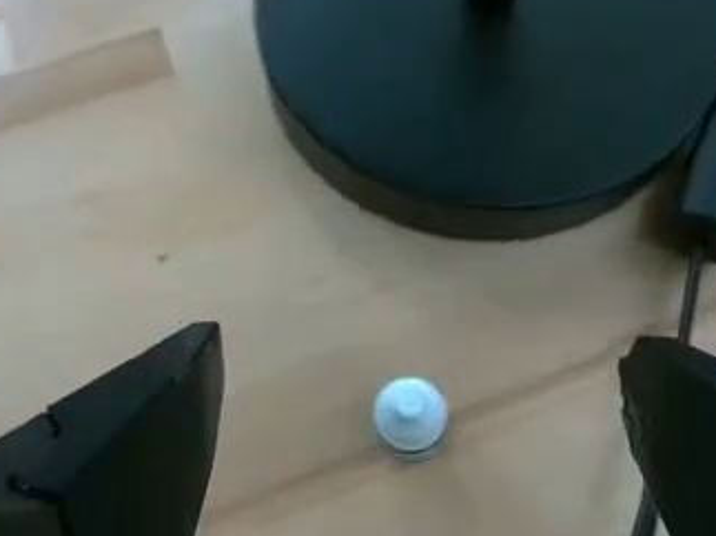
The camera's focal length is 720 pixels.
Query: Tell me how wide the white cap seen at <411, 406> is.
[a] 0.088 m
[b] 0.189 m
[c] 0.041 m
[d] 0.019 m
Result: [d] 0.019 m
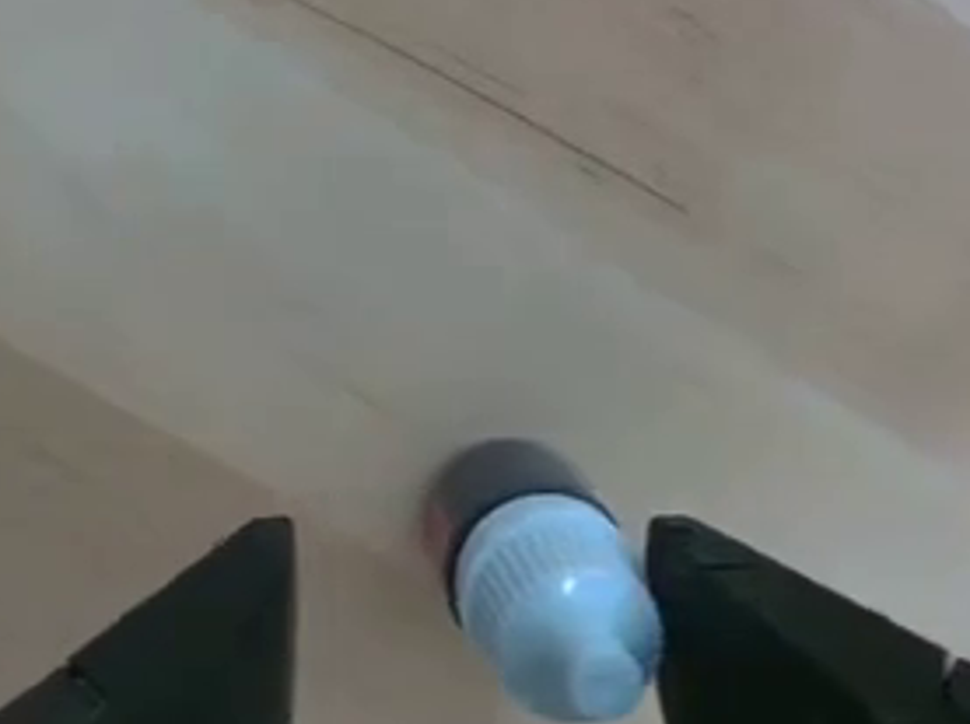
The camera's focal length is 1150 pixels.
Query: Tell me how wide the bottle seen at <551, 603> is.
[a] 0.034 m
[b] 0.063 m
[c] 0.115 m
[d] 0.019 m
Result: [d] 0.019 m
